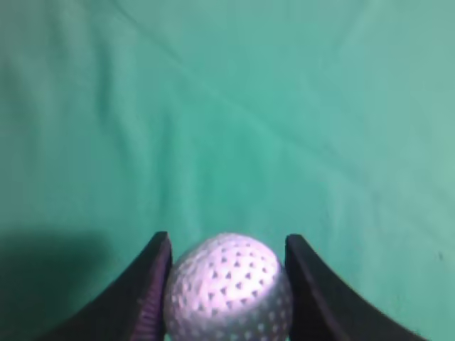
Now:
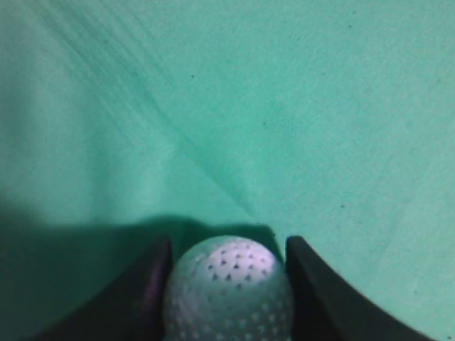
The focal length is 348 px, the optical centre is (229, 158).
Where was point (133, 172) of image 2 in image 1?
[112, 44]
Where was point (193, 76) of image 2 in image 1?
out of view
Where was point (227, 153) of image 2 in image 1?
[161, 25]
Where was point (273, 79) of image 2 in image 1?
out of view
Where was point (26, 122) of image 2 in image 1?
[51, 26]
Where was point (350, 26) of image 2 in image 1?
out of view
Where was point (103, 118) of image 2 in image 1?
[92, 17]
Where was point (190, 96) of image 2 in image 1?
out of view
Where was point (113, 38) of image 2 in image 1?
out of view
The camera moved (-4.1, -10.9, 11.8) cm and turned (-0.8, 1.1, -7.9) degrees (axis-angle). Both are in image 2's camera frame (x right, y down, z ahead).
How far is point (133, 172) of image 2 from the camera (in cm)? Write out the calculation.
In image 1: (112, 44)
Lens distortion: small
With the camera's turn undone = (112, 44) rotated by (0.8, -1.1, 7.9) degrees = (121, 22)
Shift in y = 22 - 172 = -150 px
Pixels from centre = 22 - 158 = -136 px
Depth = (focal length * move down - pixels from centre * move ahead) / shift = (348 * (-10.9) - (-136) * 11.8) / (-150) = (-3793.2 - (-1604.8)) / (-150) = -2188.4 / (-150) = 14.6 cm
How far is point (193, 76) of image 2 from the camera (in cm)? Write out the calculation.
In image 1: out of view, so can't triangulate
Estimated depth ~ 14.8 cm
